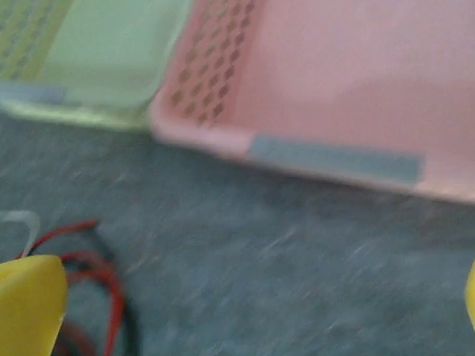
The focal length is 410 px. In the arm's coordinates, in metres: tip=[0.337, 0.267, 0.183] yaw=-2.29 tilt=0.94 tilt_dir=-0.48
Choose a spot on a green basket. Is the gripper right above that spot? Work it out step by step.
Green basket: pixel (61, 34)
Going straight down, the gripper lands at: (353, 302)
Offset right in the picture ≈ -0.257 m
Offset up in the picture ≈ 0.242 m
Picture right, in the arm's axes = (cos(yaw), sin(yaw)) = (cos(-2.29), sin(-2.29)) = (-0.659, -0.752)
Picture up, in the arm's axes = (-sin(yaw), cos(yaw)) = (0.752, -0.659)
Move = offset right × picture right + offset up × picture up = -0.257 × (-0.659, -0.752) + 0.242 × (0.752, -0.659) = (0.351, 0.034) m
New position = tip + move = (0.337, 0.267) + (0.351, 0.034) = (0.688, 0.301) m
Length of the move = √(0.351² + 0.034²) = 0.353 m
Lined up (within 0.02 m)? 0.353 ≥ 0.02, so no
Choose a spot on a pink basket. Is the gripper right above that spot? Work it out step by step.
Pink basket: pixel (389, 34)
Going straight down, the gripper lands at: (353, 302)
Offset right in the picture ≈ 0.043 m
Offset up in the picture ≈ 0.177 m
Picture right, in the arm's axes = (cos(yaw), sin(yaw)) = (cos(-2.29), sin(-2.29)) = (-0.659, -0.752)
Picture up, in the arm's axes = (-sin(yaw), cos(yaw)) = (0.752, -0.659)
Move = offset right × picture right + offset up × picture up = 0.043 × (-0.659, -0.752) + 0.177 × (0.752, -0.659) = (0.105, -0.149) m
New position = tip + move = (0.337, 0.267) + (0.105, -0.149) = (0.442, 0.118) m
Length of the move = √(0.105² + (-0.149)²) = 0.182 m
Lined up (within 0.02 m)? 0.182 ≥ 0.02, so no
